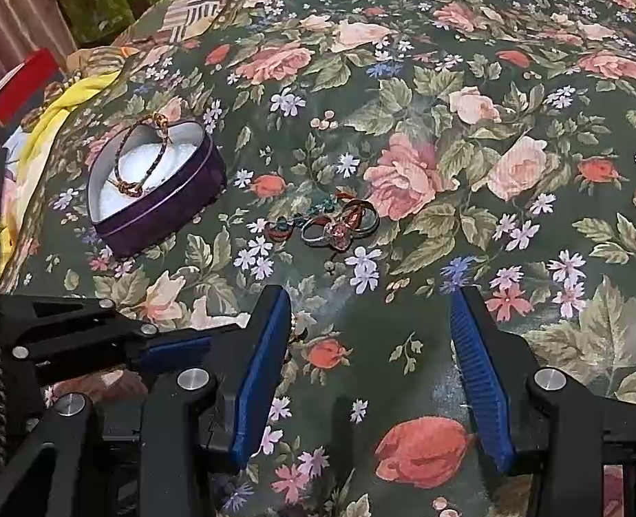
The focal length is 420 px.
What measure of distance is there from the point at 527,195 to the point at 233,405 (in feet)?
0.514

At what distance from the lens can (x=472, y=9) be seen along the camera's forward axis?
0.385 meters

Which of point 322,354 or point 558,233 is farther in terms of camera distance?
point 322,354

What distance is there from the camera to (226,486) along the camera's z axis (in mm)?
156

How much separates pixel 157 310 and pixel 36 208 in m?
0.266

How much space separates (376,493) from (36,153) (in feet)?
1.761

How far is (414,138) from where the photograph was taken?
0.802ft

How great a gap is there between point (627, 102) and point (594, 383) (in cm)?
16.6

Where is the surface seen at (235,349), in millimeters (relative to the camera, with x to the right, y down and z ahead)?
(-18, 20, 92)

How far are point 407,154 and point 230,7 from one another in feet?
1.695

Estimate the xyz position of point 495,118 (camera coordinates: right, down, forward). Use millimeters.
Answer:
(107, -83, 231)

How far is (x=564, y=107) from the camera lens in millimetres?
190

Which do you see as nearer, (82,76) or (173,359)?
(173,359)

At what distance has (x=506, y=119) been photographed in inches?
9.05

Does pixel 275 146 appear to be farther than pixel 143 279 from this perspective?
Yes

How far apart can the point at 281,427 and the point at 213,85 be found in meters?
0.274

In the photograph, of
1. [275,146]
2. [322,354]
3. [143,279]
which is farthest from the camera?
[275,146]

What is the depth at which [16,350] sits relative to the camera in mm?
140

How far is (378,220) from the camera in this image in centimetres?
23.6

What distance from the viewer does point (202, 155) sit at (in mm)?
259

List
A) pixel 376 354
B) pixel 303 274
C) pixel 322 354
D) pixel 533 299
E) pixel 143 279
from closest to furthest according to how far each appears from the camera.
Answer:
1. pixel 533 299
2. pixel 376 354
3. pixel 322 354
4. pixel 303 274
5. pixel 143 279

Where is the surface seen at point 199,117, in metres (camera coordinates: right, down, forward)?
(-0.100, -0.113, 0.328)

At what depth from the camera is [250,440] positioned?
7.5 cm
